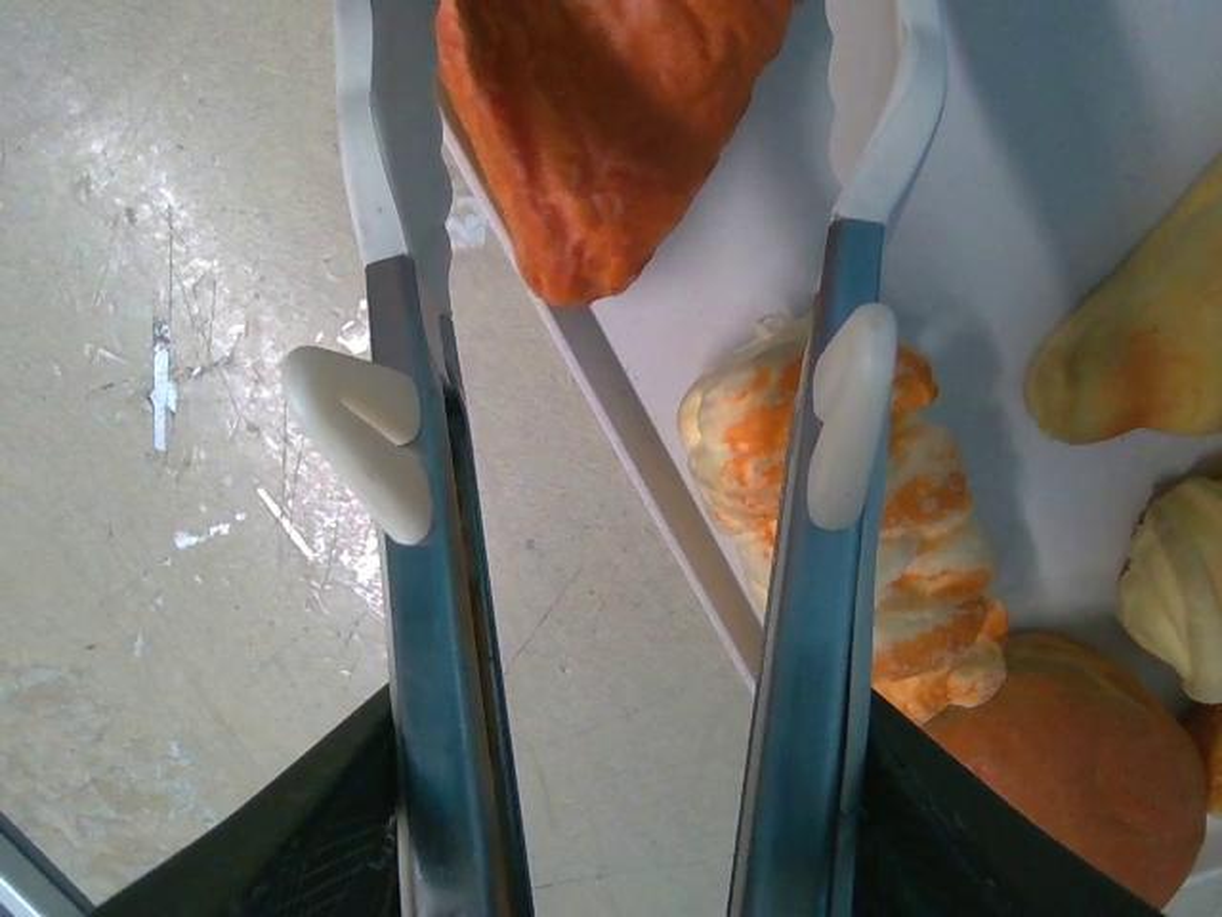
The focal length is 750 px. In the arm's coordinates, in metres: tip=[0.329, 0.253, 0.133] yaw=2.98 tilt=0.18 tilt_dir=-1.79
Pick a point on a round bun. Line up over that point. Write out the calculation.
Round bun: at (1072, 740)
Spot straight below the gripper: (619, 450)
Gap right in the picture: about 0.119 m
Gap up in the picture: about -0.075 m
Picture right, in the arm's axes = (cos(yaw), sin(yaw)) = (cos(2.98), sin(2.98)) = (-0.987, 0.161)
Picture up, in the arm's axes = (-sin(yaw), cos(yaw)) = (-0.161, -0.987)
Move = gap right * picture right + gap up * picture up = 0.119 * (-0.987, 0.161) + (-0.075) * (-0.161, -0.987) = (-0.105, 0.093) m
Goal = tip + move = (0.329, 0.253) + (-0.105, 0.093) = (0.224, 0.346) m
Distance to move = sqrt((-0.105)^2 + 0.093^2) = 0.140 m
Lined up already (within 0.02 m)? 0.140 >= 0.02, so no
